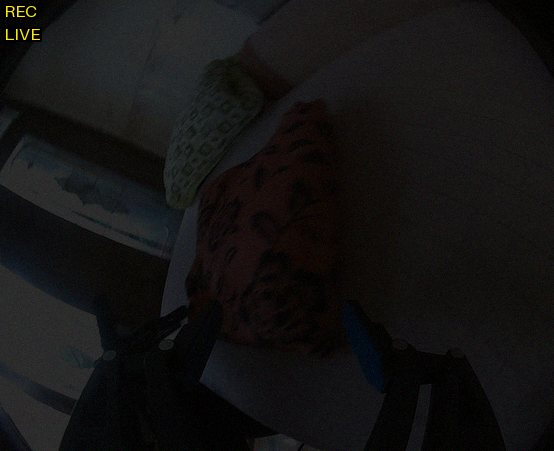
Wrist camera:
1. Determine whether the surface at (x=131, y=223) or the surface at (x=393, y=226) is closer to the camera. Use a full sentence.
The surface at (x=131, y=223) and the surface at (x=393, y=226) differ in depth, and the closer of them is the surface at (x=393, y=226).
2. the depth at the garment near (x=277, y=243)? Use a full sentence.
The garment near (x=277, y=243) has a depth from the camera of 15.3 cm.
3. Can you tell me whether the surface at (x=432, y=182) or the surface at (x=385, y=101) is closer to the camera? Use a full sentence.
Comparing how far the surface at (x=432, y=182) and the surface at (x=385, y=101) are from the camera, the nearer is the surface at (x=432, y=182).
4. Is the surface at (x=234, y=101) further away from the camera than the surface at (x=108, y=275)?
No.
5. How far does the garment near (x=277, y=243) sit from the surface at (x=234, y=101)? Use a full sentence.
Between the surface at (x=234, y=101) and the garment near (x=277, y=243), the distance is 53.1 cm.
